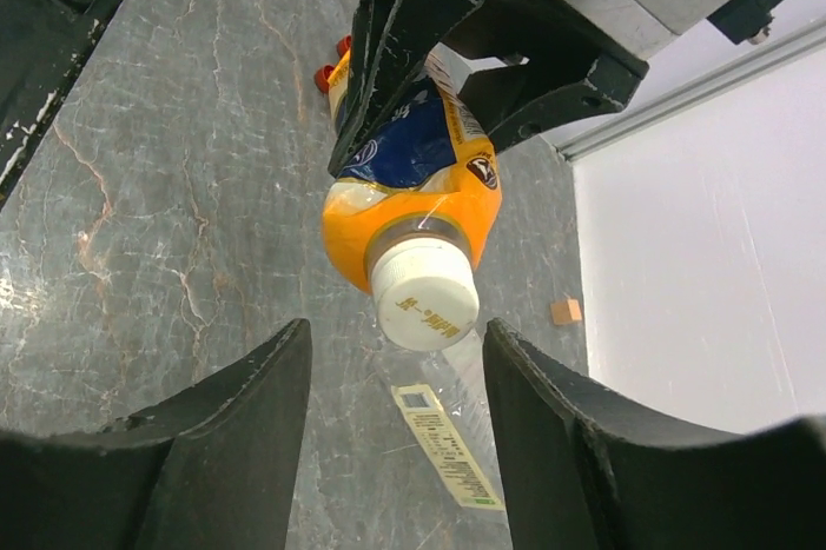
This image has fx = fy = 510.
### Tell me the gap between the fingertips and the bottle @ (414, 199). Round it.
4 cm

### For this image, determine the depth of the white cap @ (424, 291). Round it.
14 cm

